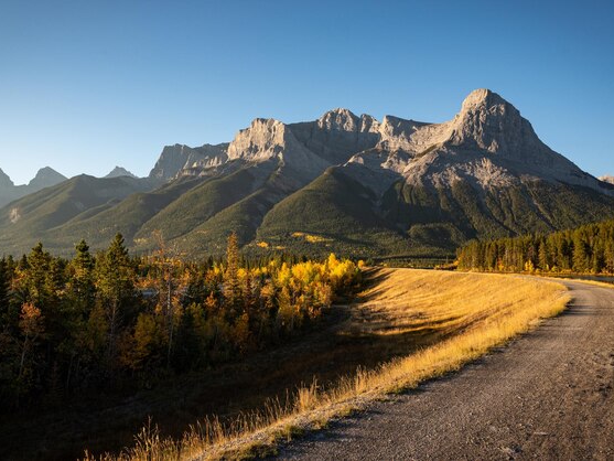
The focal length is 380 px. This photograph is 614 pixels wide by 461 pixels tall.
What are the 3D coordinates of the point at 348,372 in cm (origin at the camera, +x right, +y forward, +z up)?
(465, 4212, -1581)

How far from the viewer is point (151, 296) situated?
7701cm

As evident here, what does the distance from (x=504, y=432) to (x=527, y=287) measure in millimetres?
50278

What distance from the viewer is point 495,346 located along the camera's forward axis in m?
17.5

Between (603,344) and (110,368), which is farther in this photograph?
(110,368)

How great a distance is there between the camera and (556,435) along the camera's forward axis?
8.27 meters

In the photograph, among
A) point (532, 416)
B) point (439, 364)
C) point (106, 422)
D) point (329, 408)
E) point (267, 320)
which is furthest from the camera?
point (267, 320)

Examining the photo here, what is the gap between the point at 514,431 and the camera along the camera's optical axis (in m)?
8.56

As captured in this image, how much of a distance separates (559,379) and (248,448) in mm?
10103

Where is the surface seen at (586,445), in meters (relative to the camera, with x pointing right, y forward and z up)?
(5.72, 7.79, -4.38)

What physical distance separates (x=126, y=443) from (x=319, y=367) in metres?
25.0

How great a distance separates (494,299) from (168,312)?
47.5 metres

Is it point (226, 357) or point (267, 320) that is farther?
point (267, 320)

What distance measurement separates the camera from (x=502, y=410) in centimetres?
985

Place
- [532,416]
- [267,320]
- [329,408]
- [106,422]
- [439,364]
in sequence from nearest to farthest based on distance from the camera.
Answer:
[532,416] < [329,408] < [439,364] < [106,422] < [267,320]

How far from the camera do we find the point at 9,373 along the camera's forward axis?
37.4m

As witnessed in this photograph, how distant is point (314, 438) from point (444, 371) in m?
6.96

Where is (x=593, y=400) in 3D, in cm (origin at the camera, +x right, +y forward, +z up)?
(762, 1014, -454)

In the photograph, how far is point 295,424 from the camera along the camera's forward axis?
961cm

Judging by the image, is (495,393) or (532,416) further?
(495,393)

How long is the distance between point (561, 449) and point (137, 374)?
52.4 meters

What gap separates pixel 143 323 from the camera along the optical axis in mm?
52440

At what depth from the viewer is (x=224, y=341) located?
6137cm
